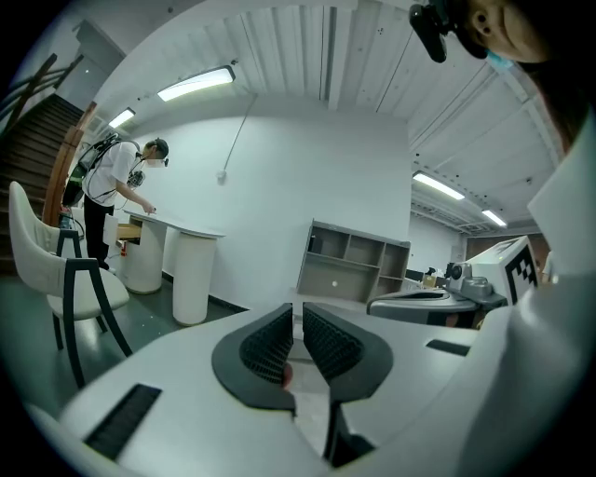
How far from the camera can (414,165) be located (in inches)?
77.26

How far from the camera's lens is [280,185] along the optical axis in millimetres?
1268

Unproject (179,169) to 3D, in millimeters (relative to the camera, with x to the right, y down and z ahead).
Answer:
(-1473, -844, 1365)

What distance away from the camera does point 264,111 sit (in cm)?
134.0

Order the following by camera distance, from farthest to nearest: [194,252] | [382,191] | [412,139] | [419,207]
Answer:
1. [419,207]
2. [412,139]
3. [382,191]
4. [194,252]

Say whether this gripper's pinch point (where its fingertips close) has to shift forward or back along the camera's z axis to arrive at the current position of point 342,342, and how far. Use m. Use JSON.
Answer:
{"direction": "back", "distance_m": 0.052}

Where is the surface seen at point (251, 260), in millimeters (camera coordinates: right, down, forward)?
(-409, 222, 1244)

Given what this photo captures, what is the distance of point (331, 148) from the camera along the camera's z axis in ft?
4.13

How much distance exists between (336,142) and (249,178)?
96.6 cm

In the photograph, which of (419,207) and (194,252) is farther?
(419,207)

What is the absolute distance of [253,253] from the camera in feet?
4.09

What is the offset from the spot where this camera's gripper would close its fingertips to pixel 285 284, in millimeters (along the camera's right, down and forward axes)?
(-107, 378, 1099)

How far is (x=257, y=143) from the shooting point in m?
1.31

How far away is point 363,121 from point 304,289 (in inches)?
75.18

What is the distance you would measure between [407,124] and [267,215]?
210.0 centimetres

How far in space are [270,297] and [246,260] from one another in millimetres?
408

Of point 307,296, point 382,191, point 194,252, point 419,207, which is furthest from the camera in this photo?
point 419,207

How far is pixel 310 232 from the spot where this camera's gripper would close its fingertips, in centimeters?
95.9

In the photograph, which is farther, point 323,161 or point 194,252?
point 323,161

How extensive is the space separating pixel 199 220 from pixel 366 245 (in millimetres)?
1654

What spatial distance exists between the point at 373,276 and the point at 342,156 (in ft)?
3.78

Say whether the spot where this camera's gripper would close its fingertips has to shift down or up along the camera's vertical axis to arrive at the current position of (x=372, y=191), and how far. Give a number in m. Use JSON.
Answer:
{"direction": "up", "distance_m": 0.478}

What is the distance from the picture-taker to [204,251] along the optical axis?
2.881ft

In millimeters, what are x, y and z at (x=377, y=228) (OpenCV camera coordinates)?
(741, -68, 1184)

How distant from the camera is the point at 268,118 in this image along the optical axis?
1.33m

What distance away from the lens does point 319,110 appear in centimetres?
129.7

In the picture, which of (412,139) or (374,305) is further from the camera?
(412,139)
